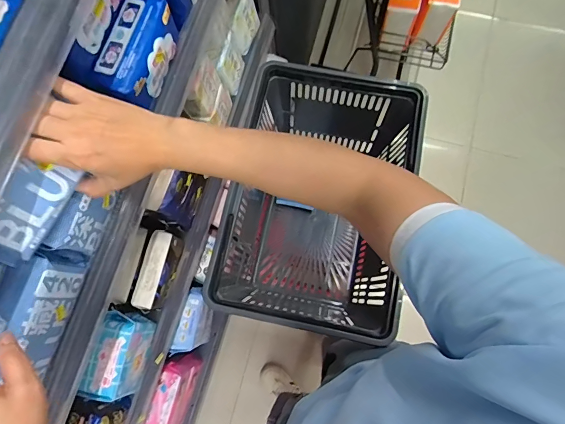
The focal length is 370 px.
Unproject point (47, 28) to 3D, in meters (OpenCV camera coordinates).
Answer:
(-0.195, -0.152, 0.304)

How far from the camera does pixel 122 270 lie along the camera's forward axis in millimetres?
711

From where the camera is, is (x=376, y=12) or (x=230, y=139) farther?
(x=376, y=12)

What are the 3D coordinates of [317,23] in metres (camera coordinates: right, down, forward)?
(0.142, -0.774, 1.512)

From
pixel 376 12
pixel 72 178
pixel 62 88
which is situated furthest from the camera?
pixel 376 12

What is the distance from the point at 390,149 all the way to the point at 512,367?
0.621 m

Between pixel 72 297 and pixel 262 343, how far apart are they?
826 mm

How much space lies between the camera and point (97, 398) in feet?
2.103

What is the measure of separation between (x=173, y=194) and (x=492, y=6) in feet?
6.126

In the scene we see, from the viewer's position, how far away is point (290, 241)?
86.7 centimetres

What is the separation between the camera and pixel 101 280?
50.1cm

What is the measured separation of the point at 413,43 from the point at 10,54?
3.753ft

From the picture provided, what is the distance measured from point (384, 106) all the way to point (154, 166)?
1.729 feet

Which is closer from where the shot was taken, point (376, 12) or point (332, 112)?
point (332, 112)

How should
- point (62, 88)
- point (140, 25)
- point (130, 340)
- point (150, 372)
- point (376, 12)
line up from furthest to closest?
1. point (376, 12)
2. point (150, 372)
3. point (130, 340)
4. point (140, 25)
5. point (62, 88)

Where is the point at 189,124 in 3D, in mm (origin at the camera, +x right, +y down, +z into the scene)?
(-87, -82, 343)

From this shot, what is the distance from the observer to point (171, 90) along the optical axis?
0.546 metres

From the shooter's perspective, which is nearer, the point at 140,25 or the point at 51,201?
the point at 51,201

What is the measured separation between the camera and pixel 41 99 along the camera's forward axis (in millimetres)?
312

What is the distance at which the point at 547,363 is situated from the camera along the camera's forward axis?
19.0cm

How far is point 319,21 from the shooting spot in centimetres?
152.1

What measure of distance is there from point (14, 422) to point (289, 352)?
978mm

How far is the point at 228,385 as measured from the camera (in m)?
1.188
